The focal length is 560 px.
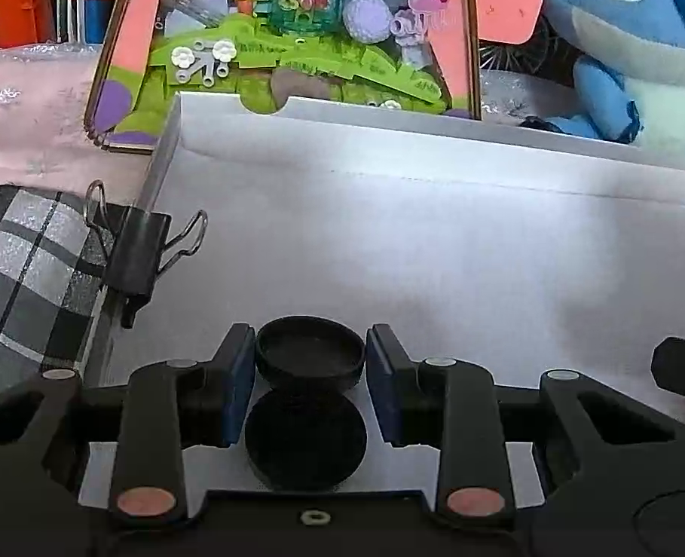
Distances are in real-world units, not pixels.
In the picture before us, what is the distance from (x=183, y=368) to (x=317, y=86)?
16.8cm

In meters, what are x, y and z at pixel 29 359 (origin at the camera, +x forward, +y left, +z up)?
(0.158, 0.098, -0.029)

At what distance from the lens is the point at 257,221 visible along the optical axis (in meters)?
0.213

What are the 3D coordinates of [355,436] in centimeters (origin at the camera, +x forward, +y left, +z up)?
(15.9, -0.4, -4.6)

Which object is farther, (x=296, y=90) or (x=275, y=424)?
(x=296, y=90)

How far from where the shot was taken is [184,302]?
0.181m

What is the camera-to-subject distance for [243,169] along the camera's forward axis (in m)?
0.231

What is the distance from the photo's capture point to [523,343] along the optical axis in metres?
0.200

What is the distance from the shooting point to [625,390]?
193 mm

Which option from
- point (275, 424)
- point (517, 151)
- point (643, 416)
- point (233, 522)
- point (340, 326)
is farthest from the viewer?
point (517, 151)

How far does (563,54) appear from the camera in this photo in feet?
1.113

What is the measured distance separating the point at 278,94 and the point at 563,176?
0.140m

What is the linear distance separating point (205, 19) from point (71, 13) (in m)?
0.126

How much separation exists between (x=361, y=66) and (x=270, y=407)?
14.9 centimetres

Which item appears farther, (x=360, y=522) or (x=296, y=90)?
(x=296, y=90)

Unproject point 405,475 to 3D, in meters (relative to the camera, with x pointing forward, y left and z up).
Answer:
(0.161, -0.019, -0.059)

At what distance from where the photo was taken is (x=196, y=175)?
223 millimetres

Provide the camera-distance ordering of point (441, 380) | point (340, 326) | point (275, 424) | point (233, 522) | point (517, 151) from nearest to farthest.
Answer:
point (233, 522) < point (441, 380) < point (275, 424) < point (340, 326) < point (517, 151)

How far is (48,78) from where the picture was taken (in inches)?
10.10

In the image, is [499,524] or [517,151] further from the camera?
[517,151]

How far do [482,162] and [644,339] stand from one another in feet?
0.350

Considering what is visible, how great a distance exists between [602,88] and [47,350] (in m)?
0.277

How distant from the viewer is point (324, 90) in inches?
9.22
